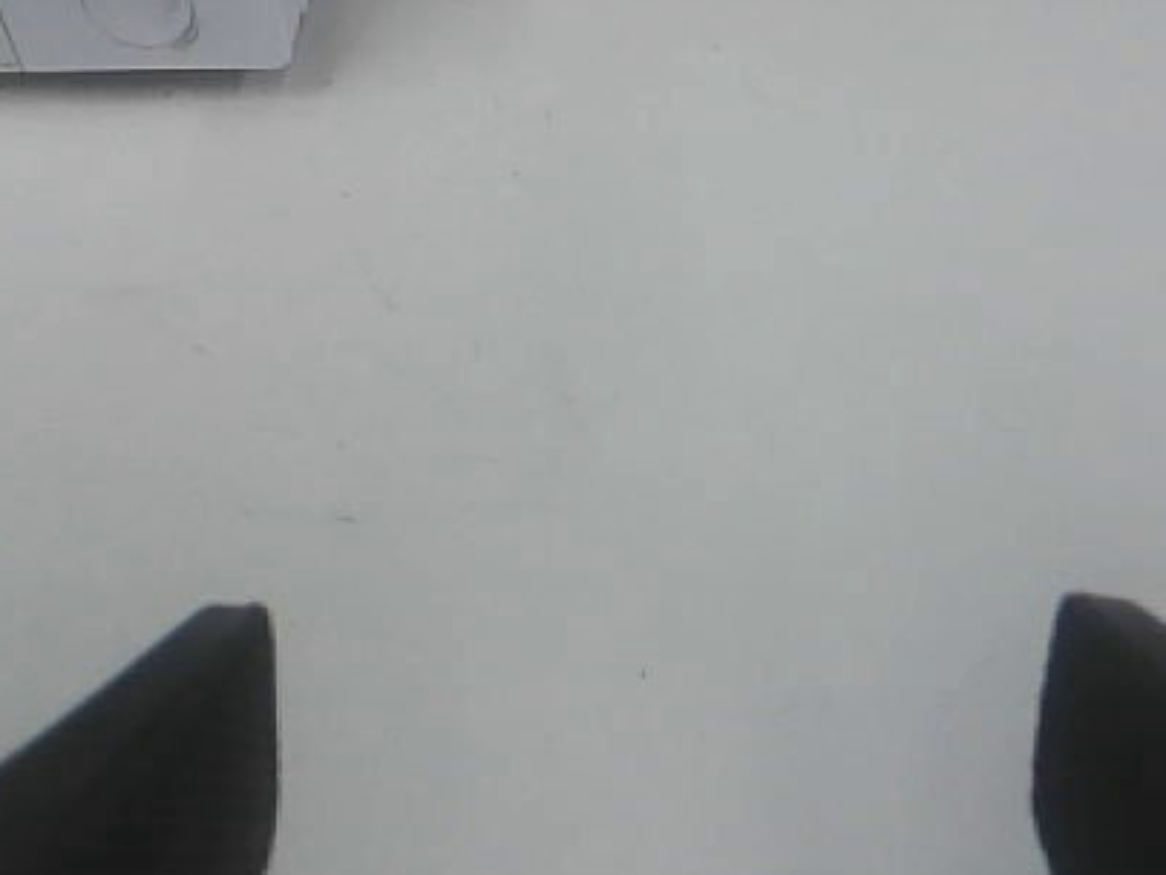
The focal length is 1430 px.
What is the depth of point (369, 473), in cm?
42.0
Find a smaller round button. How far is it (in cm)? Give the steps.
Position in the image: (136, 4)
Opposite edges: (84, 4), (194, 4)
Apparent size = 194 - 84 = 110 px
Actual size: about 3.6 cm
Depth = focal length * actual size / apparent size = 1430 * 3.6 / 110 = 46.8 cm
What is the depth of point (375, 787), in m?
0.36
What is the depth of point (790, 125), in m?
0.52
